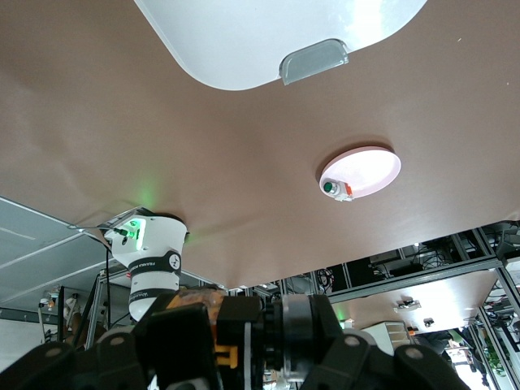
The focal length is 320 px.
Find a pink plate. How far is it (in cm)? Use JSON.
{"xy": [366, 172], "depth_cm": 70.4}
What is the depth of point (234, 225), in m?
0.862
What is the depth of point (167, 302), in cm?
14.5
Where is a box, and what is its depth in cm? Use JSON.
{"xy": [268, 36], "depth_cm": 26.9}
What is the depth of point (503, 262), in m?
1.513
